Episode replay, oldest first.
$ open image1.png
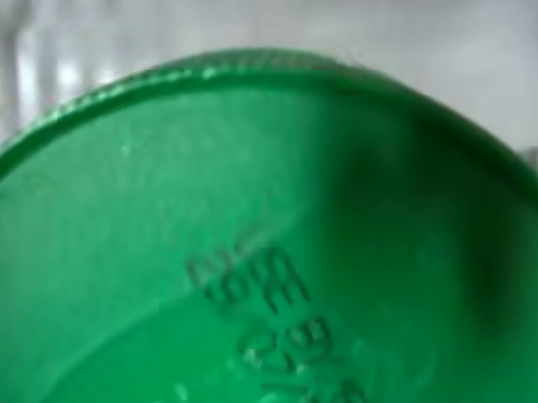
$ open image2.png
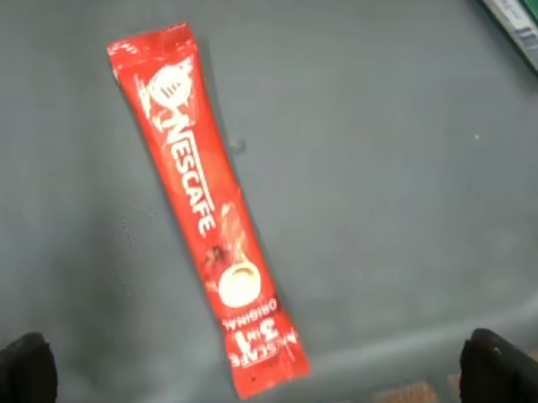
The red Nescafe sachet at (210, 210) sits 211 mm from the camera.
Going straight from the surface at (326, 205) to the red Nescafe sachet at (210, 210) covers 52 mm.
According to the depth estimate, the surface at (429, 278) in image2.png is 245 mm from the camera.
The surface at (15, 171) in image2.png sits 198 mm from the camera.
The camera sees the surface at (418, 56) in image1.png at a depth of 132 mm.
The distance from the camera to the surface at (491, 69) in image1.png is 132 mm.
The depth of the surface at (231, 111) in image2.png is 211 mm.
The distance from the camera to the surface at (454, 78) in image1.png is 133 mm.
